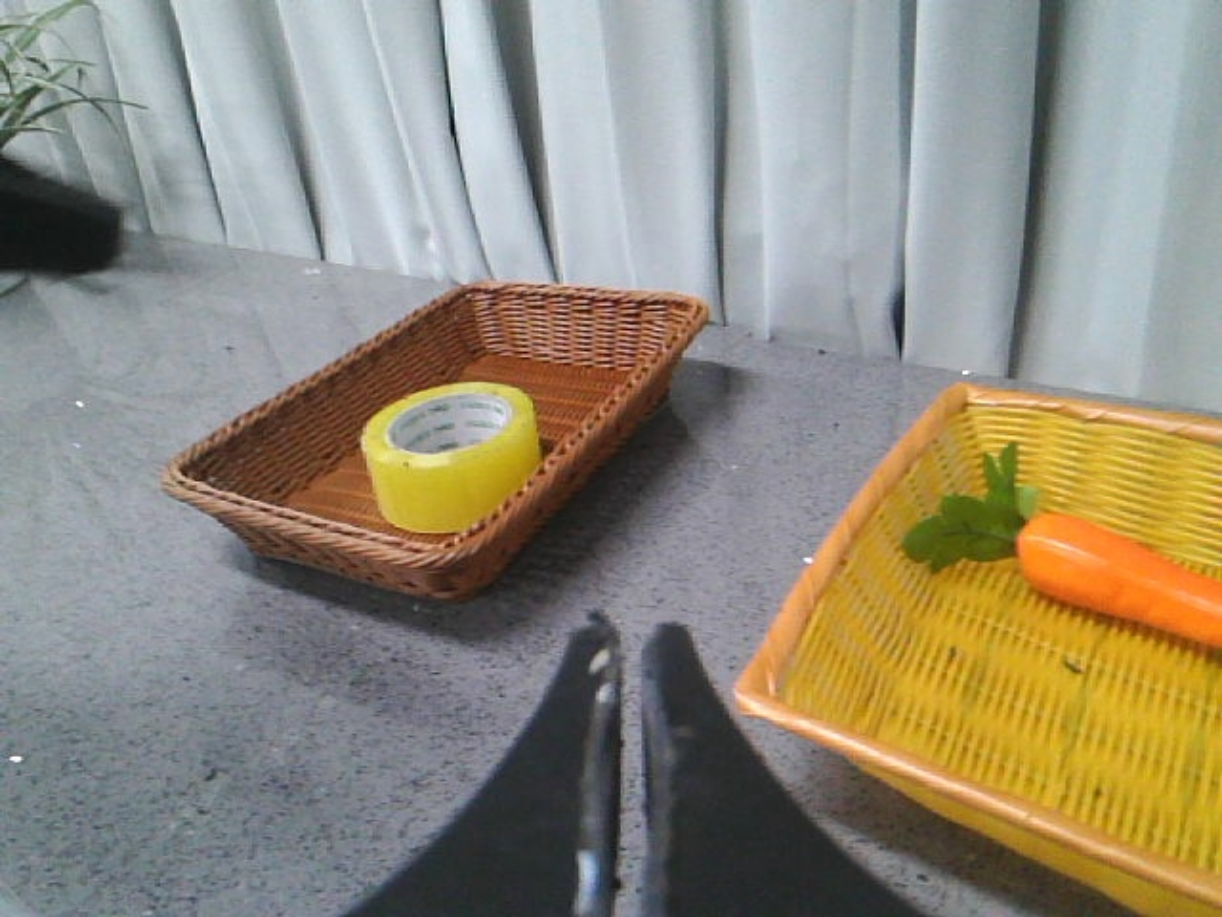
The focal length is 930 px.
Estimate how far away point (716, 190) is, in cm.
77.5
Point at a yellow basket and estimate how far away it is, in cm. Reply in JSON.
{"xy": [1051, 725], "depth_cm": 40.7}
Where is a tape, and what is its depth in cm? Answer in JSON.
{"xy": [426, 438], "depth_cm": 62.3}
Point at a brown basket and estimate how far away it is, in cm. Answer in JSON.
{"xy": [592, 352], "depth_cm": 75.6}
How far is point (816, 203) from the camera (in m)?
0.69
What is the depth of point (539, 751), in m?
0.08
